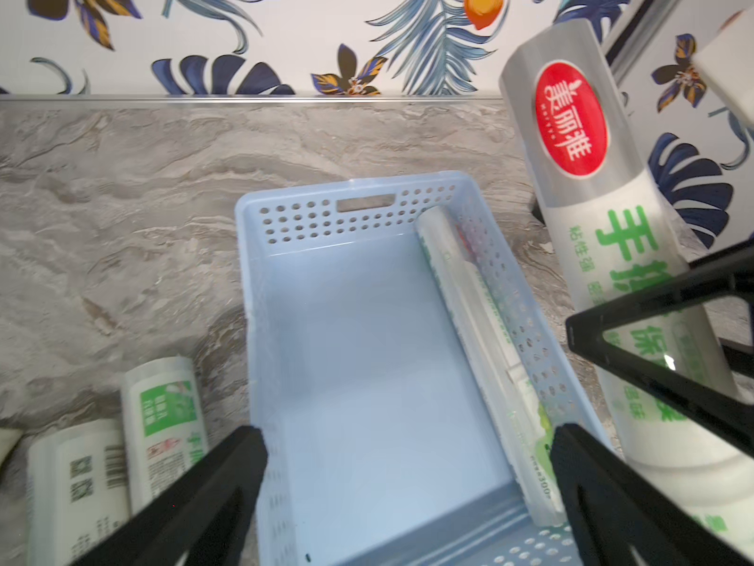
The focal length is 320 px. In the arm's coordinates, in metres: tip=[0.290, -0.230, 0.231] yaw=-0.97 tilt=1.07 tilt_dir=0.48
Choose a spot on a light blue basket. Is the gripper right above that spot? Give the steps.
Light blue basket: at (389, 484)
Spot straight below the gripper: (357, 475)
Gap right in the image ~ 0.027 m
Gap up in the image ~ -0.006 m
Image right, in the arm's axes = (cos(yaw), sin(yaw)) = (cos(-0.97), sin(-0.97)) = (0.565, -0.825)
Image up, in the arm's axes = (-sin(yaw), cos(yaw)) = (0.825, 0.565)
Move = gap right * image right + gap up * image up = 0.027 * (0.565, -0.825) + (-0.006) * (0.825, 0.565) = (0.010, -0.026) m
Target = tip + move = (0.290, -0.230) + (0.010, -0.026) = (0.300, -0.256) m
Distance to move = sqrt(0.010**2 + (-0.026)**2) = 0.028 m
Lined up (within 0.02 m)? 0.028 >= 0.02, so no
